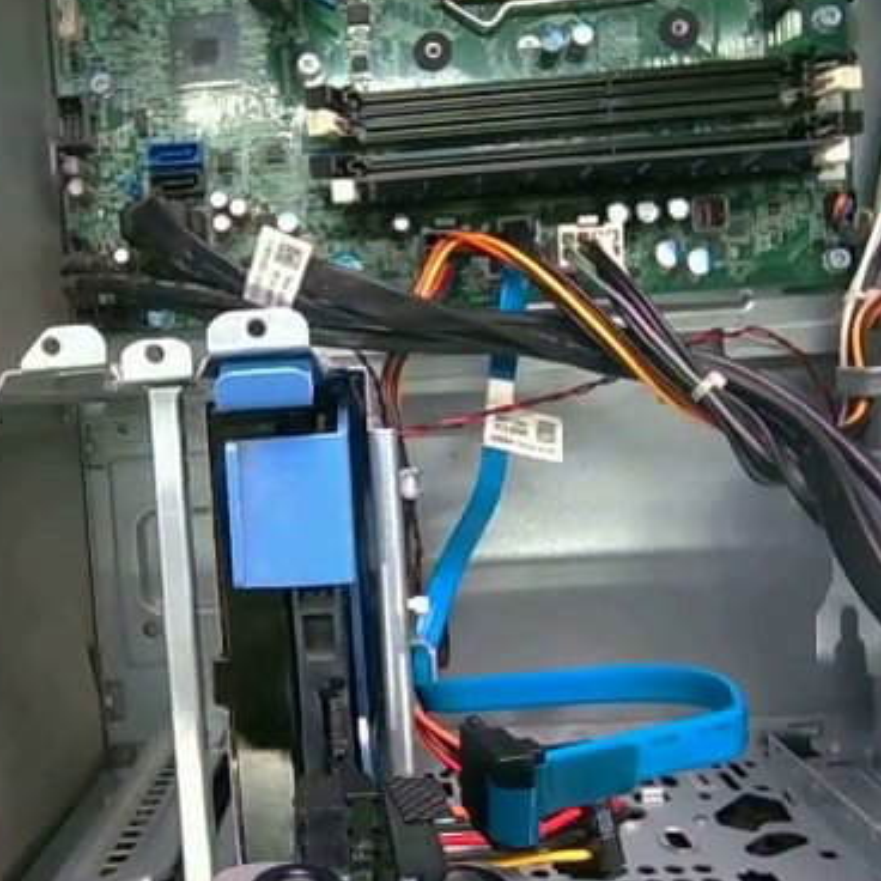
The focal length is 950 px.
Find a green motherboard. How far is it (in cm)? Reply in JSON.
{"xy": [168, 58], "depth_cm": 30.2}
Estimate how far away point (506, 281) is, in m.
0.26
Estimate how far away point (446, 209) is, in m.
0.29
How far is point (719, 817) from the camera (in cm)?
27.0
